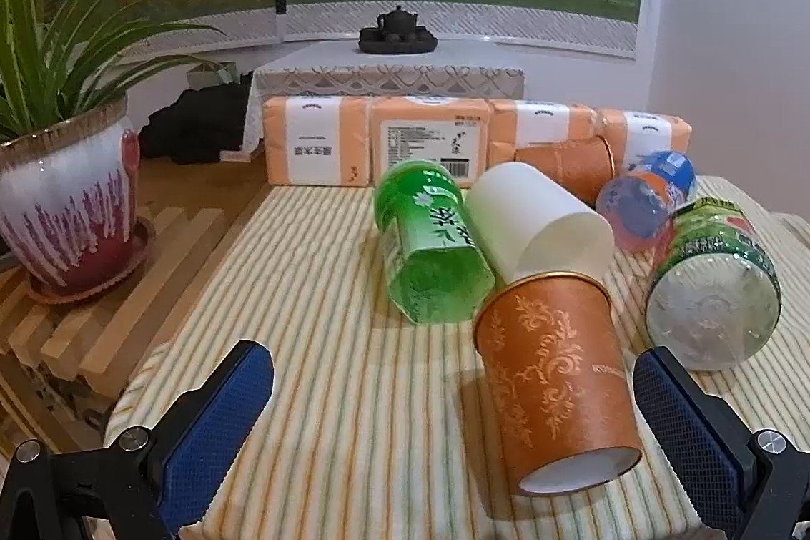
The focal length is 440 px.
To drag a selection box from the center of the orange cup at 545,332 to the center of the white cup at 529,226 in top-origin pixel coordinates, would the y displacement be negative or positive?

negative

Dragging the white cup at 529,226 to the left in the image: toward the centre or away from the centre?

toward the centre

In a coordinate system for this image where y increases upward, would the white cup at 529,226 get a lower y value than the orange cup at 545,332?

no

